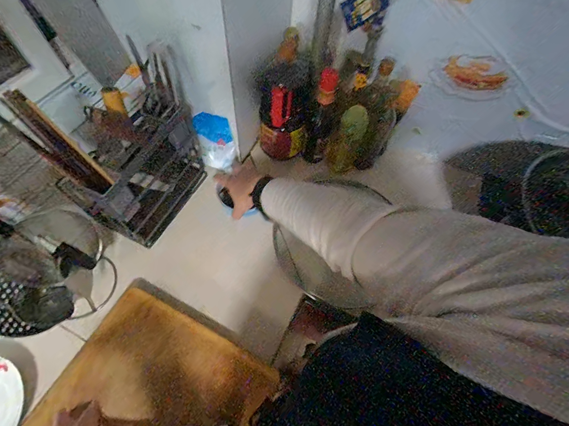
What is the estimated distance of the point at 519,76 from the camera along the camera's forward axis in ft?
1.810

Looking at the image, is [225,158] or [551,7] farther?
[225,158]

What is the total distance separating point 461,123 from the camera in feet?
2.495

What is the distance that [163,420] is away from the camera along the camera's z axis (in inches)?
18.72

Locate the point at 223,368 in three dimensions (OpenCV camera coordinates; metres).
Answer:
(-0.111, 0.285, 0.526)

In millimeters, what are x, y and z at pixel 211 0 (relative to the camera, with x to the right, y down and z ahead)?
(-111, -321, 433)

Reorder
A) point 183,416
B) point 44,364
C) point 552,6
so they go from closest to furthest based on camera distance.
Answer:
1. point 552,6
2. point 183,416
3. point 44,364

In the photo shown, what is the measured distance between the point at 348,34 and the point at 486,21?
0.773ft

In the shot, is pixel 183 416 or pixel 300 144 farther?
pixel 300 144

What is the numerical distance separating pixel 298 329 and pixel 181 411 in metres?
0.241

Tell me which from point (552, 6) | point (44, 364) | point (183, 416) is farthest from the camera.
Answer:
point (44, 364)

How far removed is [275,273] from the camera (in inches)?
25.56

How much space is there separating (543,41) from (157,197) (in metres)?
0.728

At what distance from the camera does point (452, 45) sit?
0.622m

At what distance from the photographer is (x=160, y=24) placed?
0.510 meters

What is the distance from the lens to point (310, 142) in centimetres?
72.2

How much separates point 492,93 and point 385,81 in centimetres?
22.9

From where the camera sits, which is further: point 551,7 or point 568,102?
point 568,102

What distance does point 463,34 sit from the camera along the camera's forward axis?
0.570m

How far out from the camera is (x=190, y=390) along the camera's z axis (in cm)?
50.8

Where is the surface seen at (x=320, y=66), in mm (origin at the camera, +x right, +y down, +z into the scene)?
(81, -330, 644)

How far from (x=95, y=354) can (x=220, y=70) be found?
1.878 feet

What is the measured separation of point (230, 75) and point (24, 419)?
696mm
